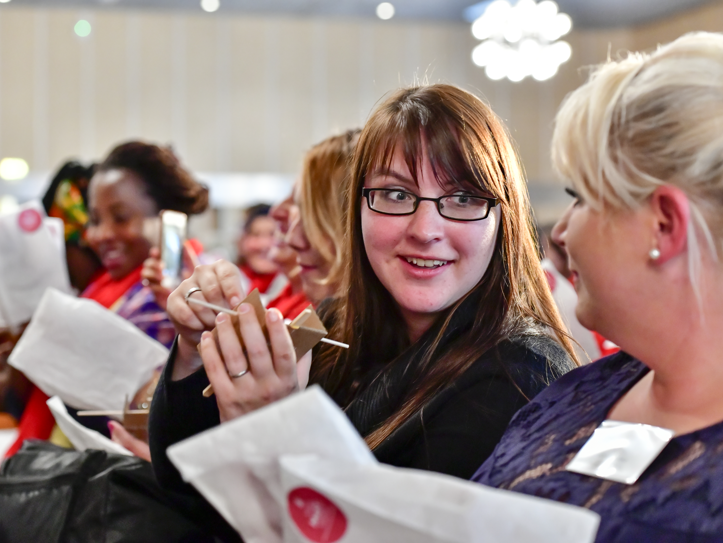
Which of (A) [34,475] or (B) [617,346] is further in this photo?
(A) [34,475]

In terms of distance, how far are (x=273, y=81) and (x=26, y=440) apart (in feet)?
20.8

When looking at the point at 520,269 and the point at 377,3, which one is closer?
the point at 520,269

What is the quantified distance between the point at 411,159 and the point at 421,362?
1.07 ft

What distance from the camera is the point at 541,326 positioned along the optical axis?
1227 millimetres

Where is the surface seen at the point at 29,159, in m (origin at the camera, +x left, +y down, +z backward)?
(3.11, -1.04, -7.04)

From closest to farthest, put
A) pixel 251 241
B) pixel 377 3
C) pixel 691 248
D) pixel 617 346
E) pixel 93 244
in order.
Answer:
pixel 691 248
pixel 617 346
pixel 93 244
pixel 251 241
pixel 377 3

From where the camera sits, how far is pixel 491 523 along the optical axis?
621mm

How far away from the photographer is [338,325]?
148 cm

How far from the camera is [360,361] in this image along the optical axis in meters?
1.40

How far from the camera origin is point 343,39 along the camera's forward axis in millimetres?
7573

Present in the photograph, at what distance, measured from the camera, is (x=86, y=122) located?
7.12m

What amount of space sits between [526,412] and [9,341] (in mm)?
1998

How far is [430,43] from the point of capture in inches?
306

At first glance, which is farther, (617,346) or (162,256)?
(162,256)

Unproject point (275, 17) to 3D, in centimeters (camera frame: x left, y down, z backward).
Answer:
(85, -251, -742)

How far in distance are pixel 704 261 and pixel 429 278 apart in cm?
51

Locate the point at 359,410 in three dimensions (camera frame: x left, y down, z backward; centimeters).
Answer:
(0, 23, -122)

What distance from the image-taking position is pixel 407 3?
7.21 metres

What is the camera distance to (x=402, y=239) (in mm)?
1241

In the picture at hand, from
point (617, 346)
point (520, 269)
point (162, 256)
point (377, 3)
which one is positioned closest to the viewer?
point (617, 346)

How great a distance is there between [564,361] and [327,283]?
720mm

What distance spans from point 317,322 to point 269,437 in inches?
14.2
